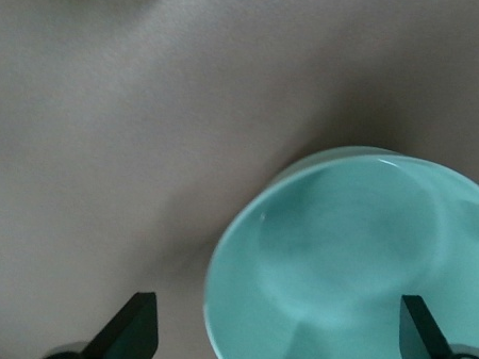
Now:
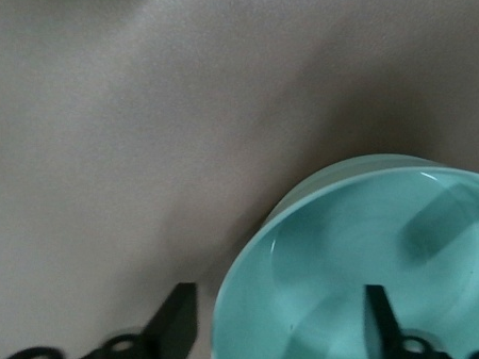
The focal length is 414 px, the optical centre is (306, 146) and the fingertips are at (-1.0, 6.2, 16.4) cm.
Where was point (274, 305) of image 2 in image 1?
[260, 279]
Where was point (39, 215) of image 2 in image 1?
[52, 194]
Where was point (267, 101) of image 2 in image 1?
[258, 97]
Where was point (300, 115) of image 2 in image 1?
[288, 109]
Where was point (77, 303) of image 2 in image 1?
[83, 276]
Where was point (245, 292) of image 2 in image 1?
[233, 266]
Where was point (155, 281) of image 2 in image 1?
[154, 256]
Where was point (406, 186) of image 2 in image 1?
[376, 175]
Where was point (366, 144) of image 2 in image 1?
[346, 135]
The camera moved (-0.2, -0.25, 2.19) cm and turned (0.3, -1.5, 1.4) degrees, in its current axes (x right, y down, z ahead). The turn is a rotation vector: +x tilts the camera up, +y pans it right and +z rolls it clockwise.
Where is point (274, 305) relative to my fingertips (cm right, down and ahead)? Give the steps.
Same point in image 1: (260, 279)
Lens distortion: small
With the camera's turn undone = (260, 279) rotated by (-0.3, 1.5, -1.4) degrees = (274, 282)
Disparity in y = 282 - 305 = -23 px
Pixels from centre = 282 - 146 = 136 px
Depth = (focal length * move down - pixels from centre * move ahead) / disparity = (414 * (-0.25) - 136 * 2.19) / (-23) = (-103.5 - 297.84) / (-23) = -401.34 / (-23) = 17.4 cm
Right of the camera = (x - centre x) * depth / focal length = (274 - 306) * 17.4 / 414 = -1.3 cm
Down from the camera = (y - centre y) * depth / focal length = (305 - 146) * 17.4 / 414 = 6.7 cm
Offset = (right, down, depth) - fingertips = (-1.3, 6.7, 17.4) - (-1.0, 6.2, 16.4) = (-0.3, 0.5, 1.0) cm
Is that point where the fingertips would close? maybe
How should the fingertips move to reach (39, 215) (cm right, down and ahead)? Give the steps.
Same point in image 1: (52, 194)
Lens distortion: small
With the camera's turn undone = (52, 194) rotated by (-0.3, 1.5, -1.4) degrees = (68, 201)
Disparity in x = 68 - 39 = 29 px
Pixels from centre = 68 - 306 = -238 px
Depth = (focal length * move right - pixels from centre * move ahead) / disparity = (414 * (-0.2) - (-238) * 2.19) / 29 = (-82.8 - (-521.22)) / 29 = 438.42 / 29 = 15.1 cm
Right of the camera = (x - centre x) * depth / focal length = (39 - 306) * 15.1 / 414 = -9.7 cm
Down from the camera = (y - centre y) * depth / focal length = (215 - 146) * 15.1 / 414 = 2.5 cm
Offset = (right, down, depth) - fingertips = (-9.7, 2.5, 15.1) - (-1.0, 6.2, 16.4) = (-8.7, -3.7, -1.3) cm
Is that point where the fingertips would close? no
